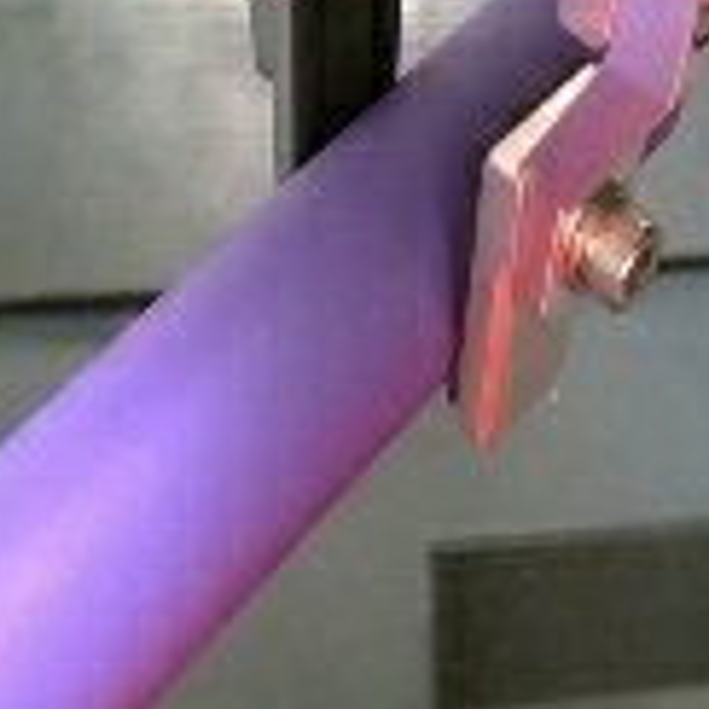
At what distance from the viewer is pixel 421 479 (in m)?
0.335

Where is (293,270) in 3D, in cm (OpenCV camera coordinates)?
(-0.9, -0.9, 13.6)

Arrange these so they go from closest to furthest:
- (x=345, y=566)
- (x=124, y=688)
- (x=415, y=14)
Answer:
1. (x=124, y=688)
2. (x=345, y=566)
3. (x=415, y=14)

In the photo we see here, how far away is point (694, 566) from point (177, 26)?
247mm

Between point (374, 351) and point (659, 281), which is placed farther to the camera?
point (659, 281)

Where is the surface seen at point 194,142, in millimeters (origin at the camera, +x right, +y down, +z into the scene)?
(-64, -63, 373)

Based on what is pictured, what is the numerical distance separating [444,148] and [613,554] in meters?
0.161

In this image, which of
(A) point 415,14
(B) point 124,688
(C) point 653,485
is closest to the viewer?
(B) point 124,688

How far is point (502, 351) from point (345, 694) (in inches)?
6.88

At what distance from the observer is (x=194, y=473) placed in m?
0.123

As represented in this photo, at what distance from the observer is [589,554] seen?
0.912 ft

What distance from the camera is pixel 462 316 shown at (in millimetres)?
149

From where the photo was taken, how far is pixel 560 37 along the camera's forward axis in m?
0.165

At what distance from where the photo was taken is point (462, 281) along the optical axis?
0.485ft

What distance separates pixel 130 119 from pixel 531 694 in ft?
0.746

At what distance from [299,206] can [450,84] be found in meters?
0.033

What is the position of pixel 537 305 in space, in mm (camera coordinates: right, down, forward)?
(27, -5, 136)

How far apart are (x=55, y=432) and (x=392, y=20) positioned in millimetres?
78

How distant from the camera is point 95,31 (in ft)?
1.214

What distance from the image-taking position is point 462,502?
330mm

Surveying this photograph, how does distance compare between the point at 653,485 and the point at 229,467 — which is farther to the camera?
the point at 653,485

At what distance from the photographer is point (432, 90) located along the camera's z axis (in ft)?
0.510

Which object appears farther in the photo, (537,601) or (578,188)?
(537,601)
